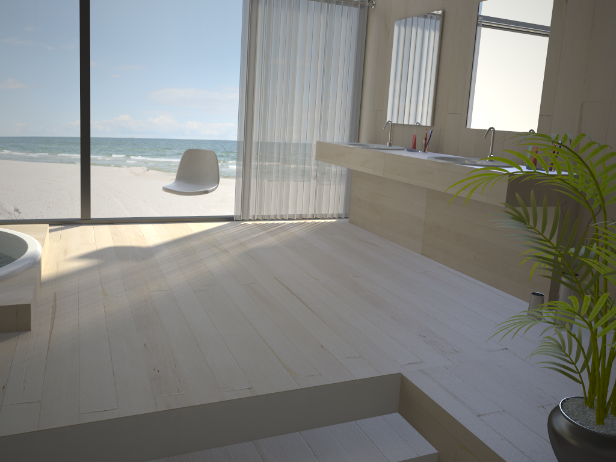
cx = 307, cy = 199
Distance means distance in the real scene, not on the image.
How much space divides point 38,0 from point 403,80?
11.7 m

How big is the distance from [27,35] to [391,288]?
12.8 m

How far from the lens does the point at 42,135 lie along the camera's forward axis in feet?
43.6

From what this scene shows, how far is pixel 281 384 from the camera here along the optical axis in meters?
2.01

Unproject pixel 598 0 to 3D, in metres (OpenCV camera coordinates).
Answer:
(1.55, -1.05, 2.83)

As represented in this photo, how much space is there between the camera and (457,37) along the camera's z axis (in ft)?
12.7

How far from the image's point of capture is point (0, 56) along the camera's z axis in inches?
494

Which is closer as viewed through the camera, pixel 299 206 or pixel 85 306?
pixel 85 306

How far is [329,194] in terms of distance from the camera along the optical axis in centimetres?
510

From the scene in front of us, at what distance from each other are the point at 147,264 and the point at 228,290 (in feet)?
2.27

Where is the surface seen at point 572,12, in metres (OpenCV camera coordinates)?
(1.48, -1.04, 2.98)

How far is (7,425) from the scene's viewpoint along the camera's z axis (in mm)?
1650

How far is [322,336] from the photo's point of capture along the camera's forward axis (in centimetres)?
246

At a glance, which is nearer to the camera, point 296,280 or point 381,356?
point 381,356

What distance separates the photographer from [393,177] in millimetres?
3710

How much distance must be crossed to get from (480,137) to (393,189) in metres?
0.97

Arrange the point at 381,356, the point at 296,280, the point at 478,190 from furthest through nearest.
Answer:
the point at 296,280
the point at 478,190
the point at 381,356

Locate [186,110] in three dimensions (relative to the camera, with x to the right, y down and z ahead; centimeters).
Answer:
(-331, -239, 1446)

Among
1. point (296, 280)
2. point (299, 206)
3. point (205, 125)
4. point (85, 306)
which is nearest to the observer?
point (85, 306)

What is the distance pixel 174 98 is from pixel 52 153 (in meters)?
3.38

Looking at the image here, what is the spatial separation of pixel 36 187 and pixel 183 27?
5.56 metres

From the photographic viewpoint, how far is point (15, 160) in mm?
13071

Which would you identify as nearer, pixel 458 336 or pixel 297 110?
pixel 458 336
